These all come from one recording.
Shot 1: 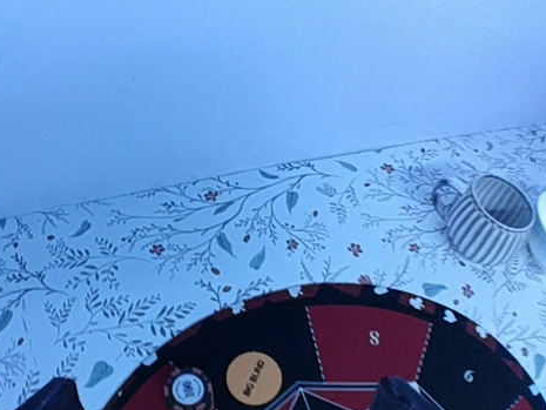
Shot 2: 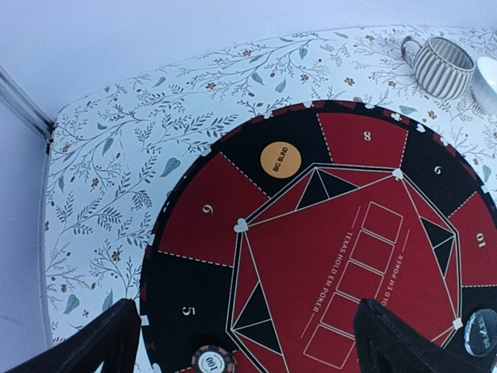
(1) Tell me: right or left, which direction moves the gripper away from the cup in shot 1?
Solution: left
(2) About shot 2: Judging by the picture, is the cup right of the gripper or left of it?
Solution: right
